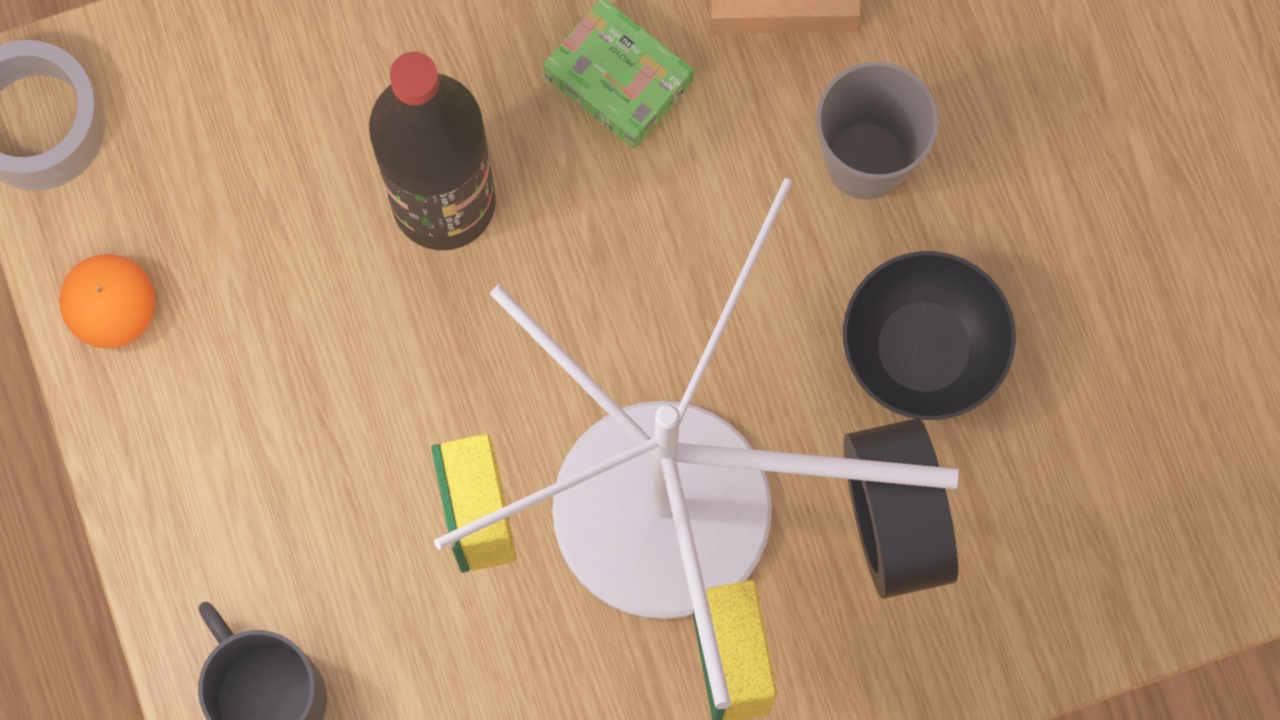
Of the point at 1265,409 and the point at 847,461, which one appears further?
the point at 1265,409

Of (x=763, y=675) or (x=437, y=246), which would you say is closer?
(x=763, y=675)

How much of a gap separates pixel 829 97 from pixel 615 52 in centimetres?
17.0

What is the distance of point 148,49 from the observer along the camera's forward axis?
7.166 feet

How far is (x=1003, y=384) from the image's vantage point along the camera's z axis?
6.999 feet

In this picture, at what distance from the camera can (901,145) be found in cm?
216.3

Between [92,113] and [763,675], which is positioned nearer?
[763,675]

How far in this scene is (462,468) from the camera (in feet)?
5.873

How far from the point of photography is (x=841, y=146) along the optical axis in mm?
2166

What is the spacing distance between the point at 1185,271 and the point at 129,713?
3.813 feet

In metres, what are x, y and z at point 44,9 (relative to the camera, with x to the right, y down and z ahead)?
(-0.590, -0.347, 2.950)

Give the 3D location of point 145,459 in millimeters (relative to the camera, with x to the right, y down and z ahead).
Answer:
(-352, 71, 2120)

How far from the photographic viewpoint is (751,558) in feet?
6.865

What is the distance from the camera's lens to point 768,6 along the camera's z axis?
2153mm

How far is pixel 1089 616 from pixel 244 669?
595 millimetres

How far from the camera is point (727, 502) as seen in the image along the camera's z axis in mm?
2101

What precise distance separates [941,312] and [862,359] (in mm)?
70
